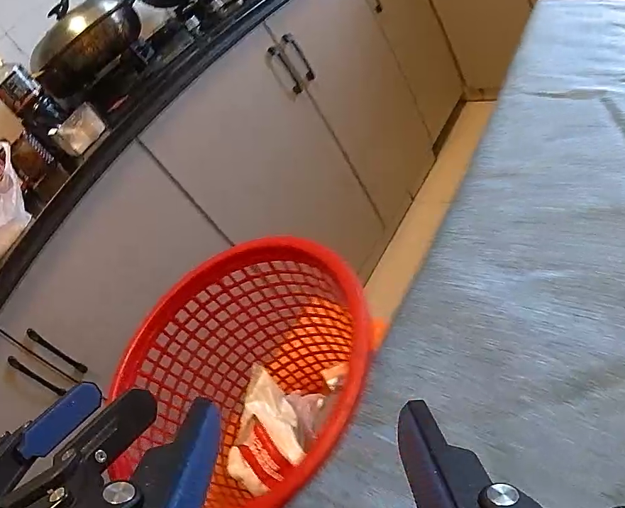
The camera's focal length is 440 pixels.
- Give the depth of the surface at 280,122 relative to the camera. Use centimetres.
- Approx. 91.0 centimetres.
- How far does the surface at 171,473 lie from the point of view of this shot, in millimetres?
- Approx. 80 millimetres.
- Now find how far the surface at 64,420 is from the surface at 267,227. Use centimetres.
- Approx. 74.2 centimetres.
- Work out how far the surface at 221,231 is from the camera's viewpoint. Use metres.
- Approx. 0.839 metres.
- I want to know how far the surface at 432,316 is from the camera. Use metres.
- Approx. 0.208 metres.
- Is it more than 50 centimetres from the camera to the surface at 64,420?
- No.
